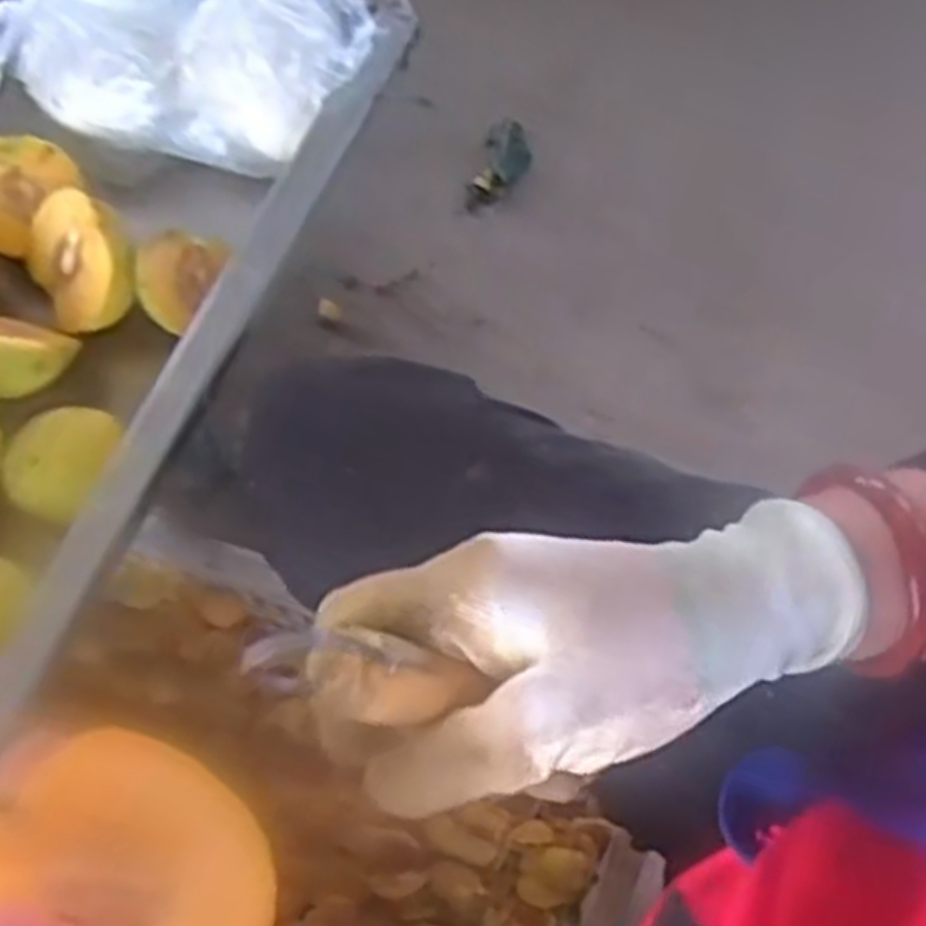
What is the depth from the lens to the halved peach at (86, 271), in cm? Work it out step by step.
Edges: (80, 189), (80, 336)
True size parallel to the image plane: about 7.2 cm
Apparent size = 336 - 189 = 147 px
Focal length: about 1130 px
Depth = focal length * true size / apparent size = 1130 * 7.2 / 147 = 55.3 cm
